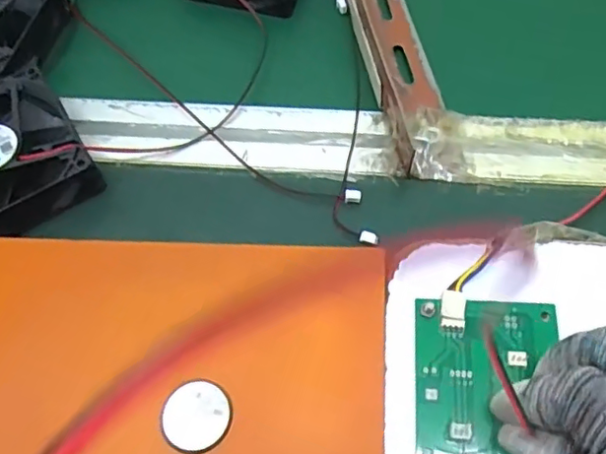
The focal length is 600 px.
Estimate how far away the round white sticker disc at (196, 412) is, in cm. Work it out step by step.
Edge pixels: (196, 379), (196, 453)
True size ≈ 3.2 cm
Size in pixels = 453 - 379 = 74 px
Distance from the camera = focal length * true size / size in pixels = 600 * 3.2 / 74 = 25.9 cm
